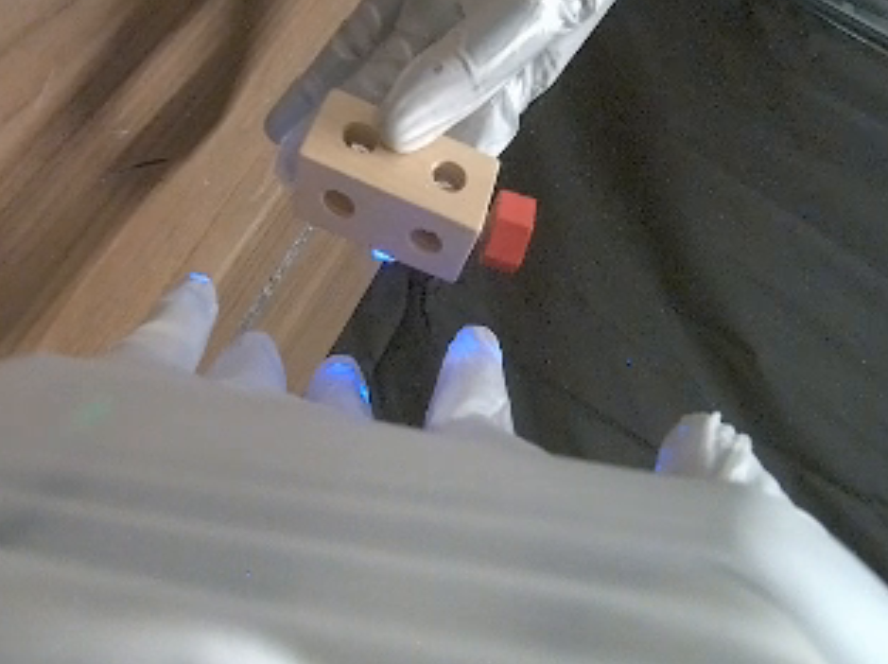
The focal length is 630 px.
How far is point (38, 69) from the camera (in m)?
0.20
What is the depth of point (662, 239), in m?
0.81
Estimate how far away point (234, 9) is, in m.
0.28
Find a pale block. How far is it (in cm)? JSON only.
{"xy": [390, 185], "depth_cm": 20.5}
